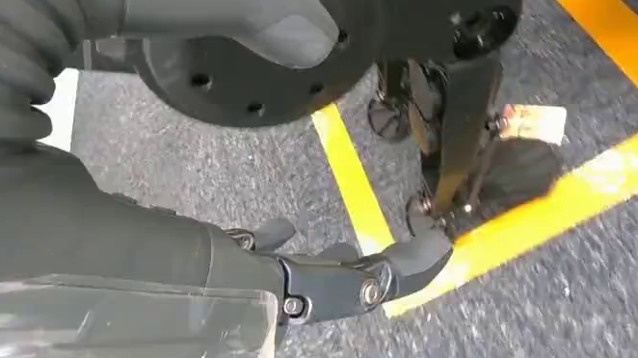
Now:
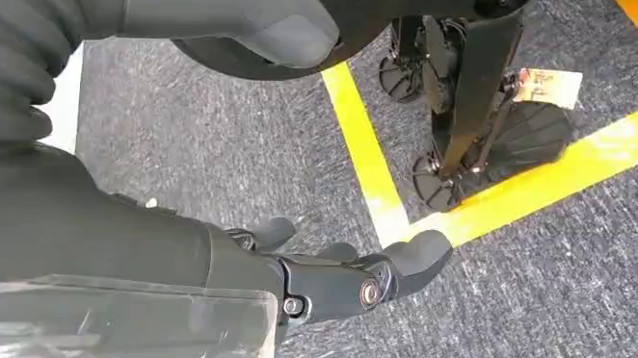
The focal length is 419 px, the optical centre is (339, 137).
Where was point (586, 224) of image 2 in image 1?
[582, 259]
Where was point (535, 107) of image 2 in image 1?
[522, 143]
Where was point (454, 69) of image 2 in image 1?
[439, 110]
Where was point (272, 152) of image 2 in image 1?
[264, 196]
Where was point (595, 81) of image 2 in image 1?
[579, 115]
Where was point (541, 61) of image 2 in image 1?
[525, 97]
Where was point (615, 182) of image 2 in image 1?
[607, 215]
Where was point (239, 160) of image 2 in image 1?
[231, 205]
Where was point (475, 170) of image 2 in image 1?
[467, 208]
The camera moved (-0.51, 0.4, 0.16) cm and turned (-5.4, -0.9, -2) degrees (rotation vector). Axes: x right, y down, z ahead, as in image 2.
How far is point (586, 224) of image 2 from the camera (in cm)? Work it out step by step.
Match in image 1: (582, 259)
Lens distortion: small
Corrected for the turn = (582, 259) rotated by (5.4, 0.9, 2) degrees = (581, 226)
Disparity in x = 581 − 586 = -5 px, too small to triangulate
Estimated depth ≈ 47.9 cm
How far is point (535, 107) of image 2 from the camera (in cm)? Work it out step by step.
Match in image 1: (522, 143)
Lens distortion: small
Corrected for the turn = (522, 143) rotated by (5.4, 0.9, 2) degrees = (531, 110)
Disparity in x = 531 − 535 = -4 px, too small to triangulate
Estimated depth ≈ 53.2 cm
